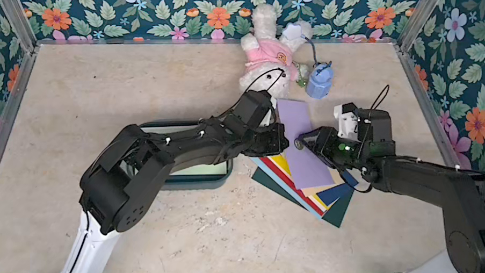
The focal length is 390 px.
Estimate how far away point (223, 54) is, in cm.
118.8
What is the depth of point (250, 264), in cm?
82.5
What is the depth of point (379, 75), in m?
1.155
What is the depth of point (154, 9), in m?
1.178
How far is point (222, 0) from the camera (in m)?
1.154
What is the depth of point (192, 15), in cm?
119.7
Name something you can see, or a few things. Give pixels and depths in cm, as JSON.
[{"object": "dark green envelope", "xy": [335, 217], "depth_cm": 88.7}, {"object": "blue faceted toy figure", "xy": [321, 74], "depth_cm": 103.0}]
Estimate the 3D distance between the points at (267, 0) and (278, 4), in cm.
3.6
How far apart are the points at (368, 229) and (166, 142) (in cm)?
54.4
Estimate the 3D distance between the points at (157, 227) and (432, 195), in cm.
55.1
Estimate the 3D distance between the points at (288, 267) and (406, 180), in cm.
32.8
